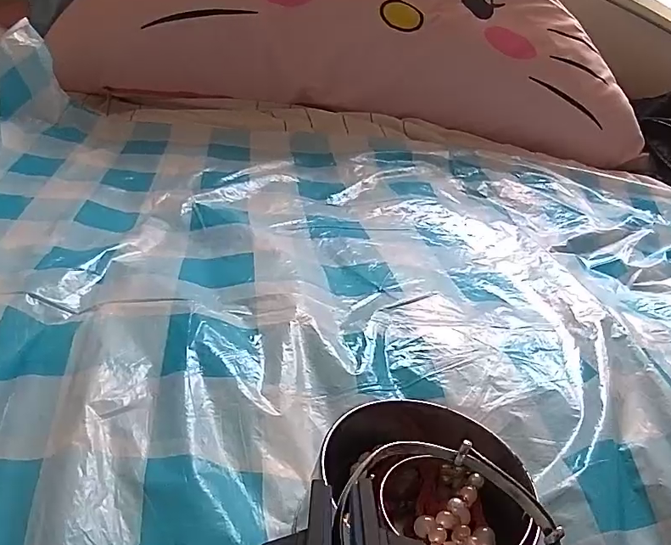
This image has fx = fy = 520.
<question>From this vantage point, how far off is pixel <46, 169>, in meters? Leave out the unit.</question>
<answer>0.52</answer>
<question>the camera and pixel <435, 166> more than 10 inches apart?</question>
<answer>Yep.</answer>
